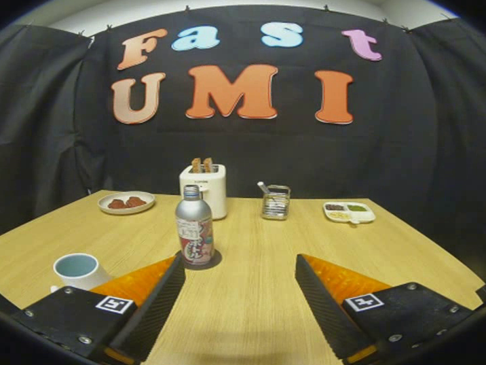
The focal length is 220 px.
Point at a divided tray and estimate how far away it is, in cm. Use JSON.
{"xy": [348, 212], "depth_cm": 60.7}
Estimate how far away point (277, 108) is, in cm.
77.9
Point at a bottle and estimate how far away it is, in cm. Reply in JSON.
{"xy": [195, 228], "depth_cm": 35.9}
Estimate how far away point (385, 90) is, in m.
0.65
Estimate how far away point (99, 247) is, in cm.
42.5
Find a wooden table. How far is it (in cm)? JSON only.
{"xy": [240, 309], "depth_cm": 26.5}
